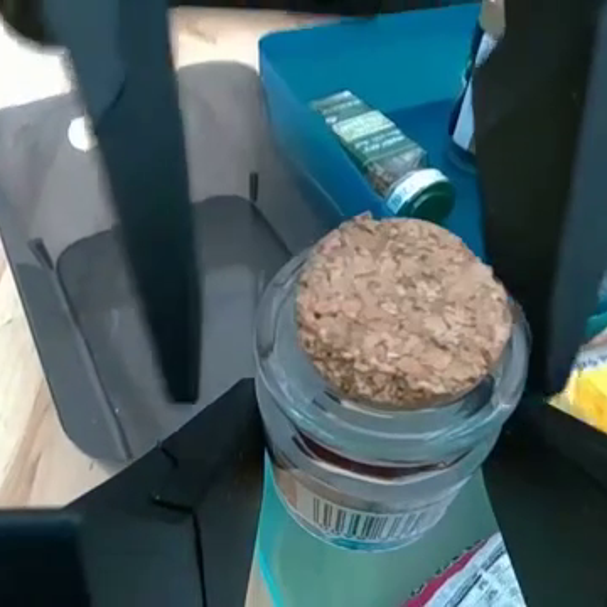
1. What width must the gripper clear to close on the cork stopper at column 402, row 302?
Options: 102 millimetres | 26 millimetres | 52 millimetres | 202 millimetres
26 millimetres
